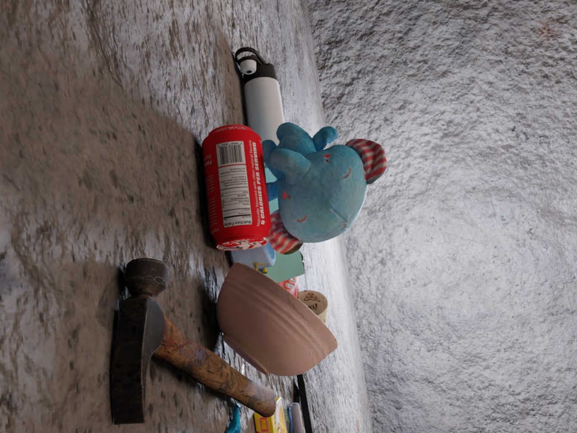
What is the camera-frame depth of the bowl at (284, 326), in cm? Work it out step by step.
Edges: (229, 269), (332, 352)
Physical size across the view ≈ 15.0 cm
Size in pixels = √((332 − 229)² + (352 − 269)²) = 132 px
Focal length ≈ 550 px
Depth = focal length × physical size ÷ size in pixels = 550 × 15.0 ÷ 132 = 62.5 cm
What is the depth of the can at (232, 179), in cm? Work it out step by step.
Edges: (230, 125), (241, 249)
Physical size across the view ≈ 15.3 cm
Size in pixels = √((241 − 230)² + (249 − 125)²) = 124 px
Depth = focal length × physical size ÷ size in pixels = 550 × 15.3 ÷ 124 = 67.9 cm
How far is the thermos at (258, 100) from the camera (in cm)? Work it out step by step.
Edges: (251, 47), (270, 140)
Physical size across the view ≈ 16.5 cm
Size in pixels = √((270 − 251)² + (140 − 47)²) = 95 px
Depth = focal length × physical size ÷ size in pixels = 550 × 16.5 ÷ 95 = 95.5 cm
